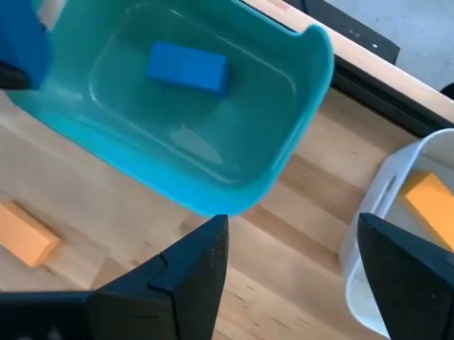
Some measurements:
Weighing the orange block at (9,225) against the teal bin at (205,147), the one closer to the hand is the teal bin.
